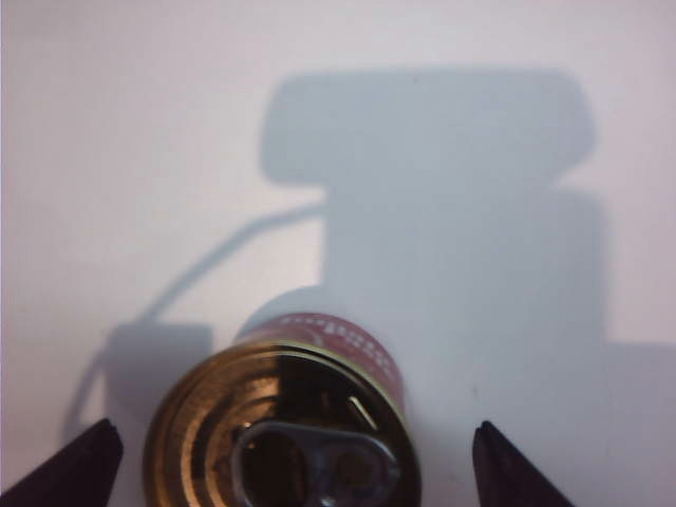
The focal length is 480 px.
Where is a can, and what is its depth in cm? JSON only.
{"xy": [289, 417], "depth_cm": 9.4}
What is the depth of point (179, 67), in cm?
12.8
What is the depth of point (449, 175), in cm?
12.3
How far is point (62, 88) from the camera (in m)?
0.132
